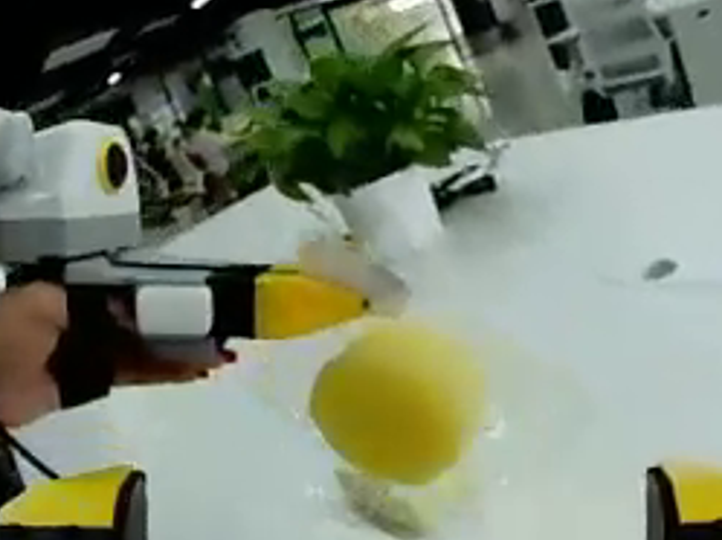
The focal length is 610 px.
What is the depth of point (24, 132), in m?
0.243
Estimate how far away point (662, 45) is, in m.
3.196
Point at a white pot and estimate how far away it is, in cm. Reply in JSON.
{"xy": [395, 216], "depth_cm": 91.0}
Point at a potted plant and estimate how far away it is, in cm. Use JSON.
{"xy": [349, 132], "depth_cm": 81.8}
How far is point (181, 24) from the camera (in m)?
5.387
